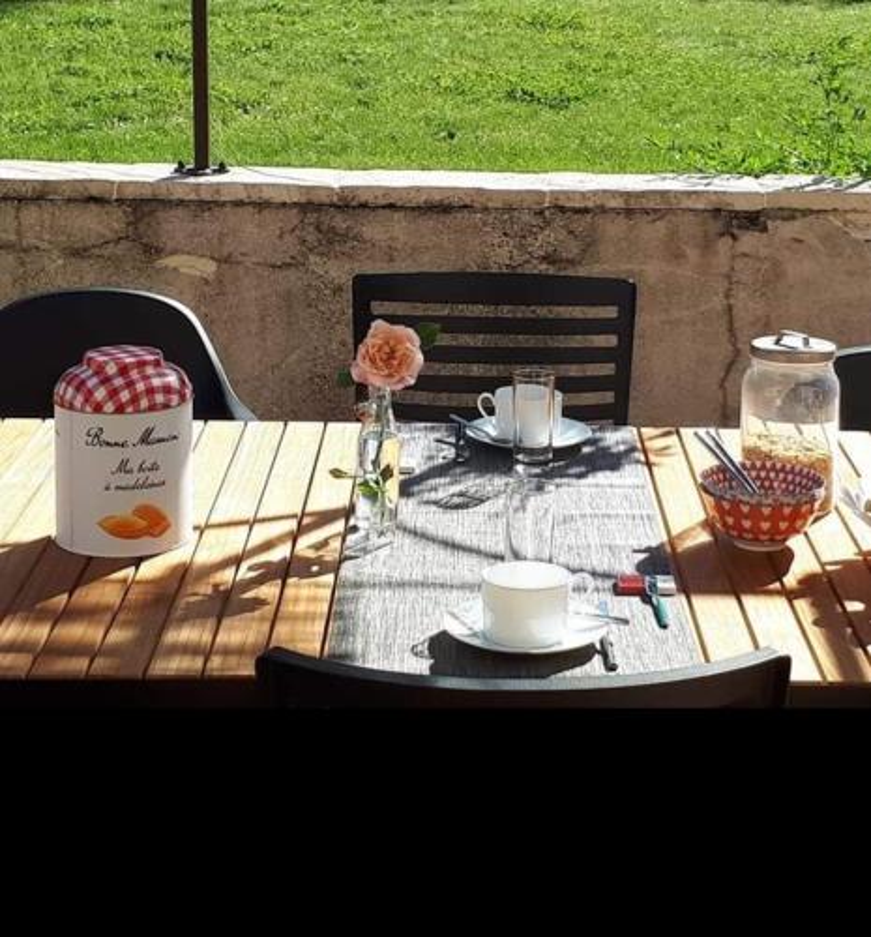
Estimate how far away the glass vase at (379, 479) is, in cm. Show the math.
Opposite edges: (381, 388), (374, 549)
Actual span ≈ 20.9 cm
Span in pixels = √((381 − 374)² + (549 − 388)²) = 161 px
Focal length ≈ 1930 px
Distance = focal length × actual span ÷ span in pixels = 1930 × 20.9 ÷ 161 = 250.5 cm
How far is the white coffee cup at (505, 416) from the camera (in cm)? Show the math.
Opposite edges: (477, 408), (562, 408)
Actual span ≈ 12.9 cm
Span in pixels = 562 − 477 = 85 px
Distance = focal length × actual span ÷ span in pixels = 1930 × 12.9 ÷ 85 = 292.9 cm
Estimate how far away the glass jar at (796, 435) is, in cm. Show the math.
Opposite edges: (816, 337), (816, 518)
Actual span ≈ 24.5 cm
Span in pixels = 518 − 337 = 181 px
Distance = focal length × actual span ÷ span in pixels = 1930 × 24.5 ÷ 181 = 261.2 cm
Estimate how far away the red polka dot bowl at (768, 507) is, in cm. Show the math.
Opposite edges: (699, 487), (824, 487)
Actual span ≈ 15.6 cm
Span in pixels = 824 − 699 = 125 px
Distance = focal length × actual span ÷ span in pixels = 1930 × 15.6 ÷ 125 = 240.9 cm
